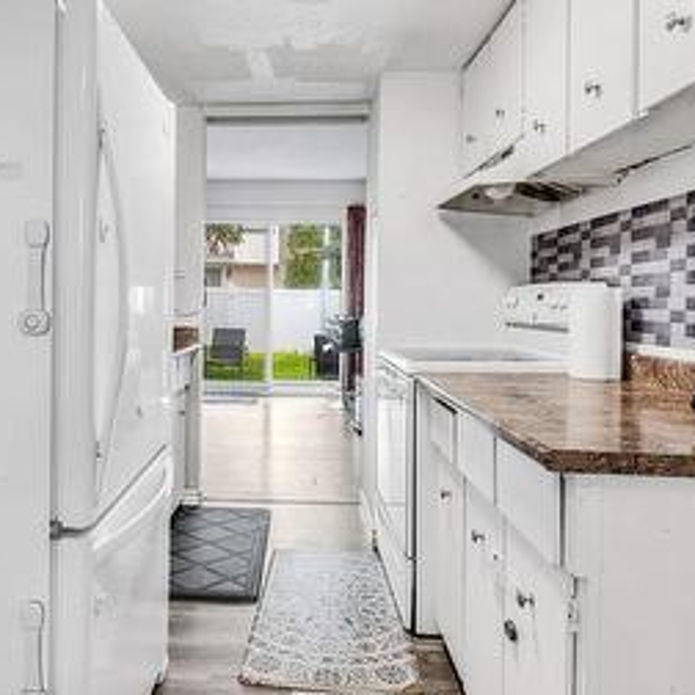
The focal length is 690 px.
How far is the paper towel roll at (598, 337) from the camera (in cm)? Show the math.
Opposite edges: (596, 282), (593, 381)
True span ≈ 30.3 cm
Span in the image = √((596 - 593)² + (381 - 282)²) = 99 px
Depth = focal length × true span / span in the image = 690 × 30.3 / 99 = 211.2 cm
